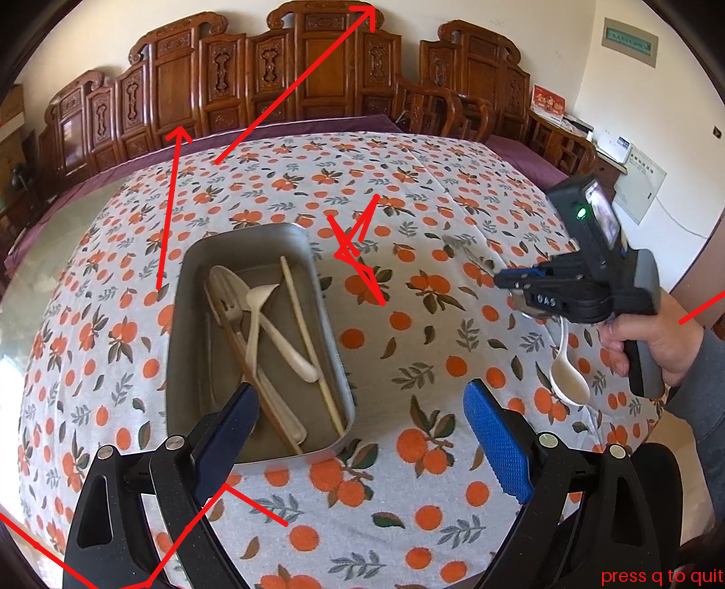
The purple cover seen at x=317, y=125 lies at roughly ninety-five centimetres from the camera.
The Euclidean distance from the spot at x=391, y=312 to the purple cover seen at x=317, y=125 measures one hundred three centimetres.
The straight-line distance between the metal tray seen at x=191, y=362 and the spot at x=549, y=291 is thirty centimetres.
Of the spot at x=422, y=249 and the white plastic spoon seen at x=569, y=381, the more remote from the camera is the spot at x=422, y=249.
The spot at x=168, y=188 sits forty-one centimetres from the camera.
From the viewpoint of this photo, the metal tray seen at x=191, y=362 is nineteen centimetres away.
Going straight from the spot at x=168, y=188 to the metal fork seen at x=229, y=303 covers thirty-seven centimetres.
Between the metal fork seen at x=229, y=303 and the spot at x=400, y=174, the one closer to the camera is the metal fork seen at x=229, y=303.
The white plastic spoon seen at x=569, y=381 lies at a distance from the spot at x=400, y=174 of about forty-two centimetres.
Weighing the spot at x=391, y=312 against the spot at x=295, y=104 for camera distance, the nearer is the spot at x=391, y=312.
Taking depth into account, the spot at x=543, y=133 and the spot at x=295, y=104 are one hundred twenty-nine centimetres apart.
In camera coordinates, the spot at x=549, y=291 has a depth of nineteen centimetres.
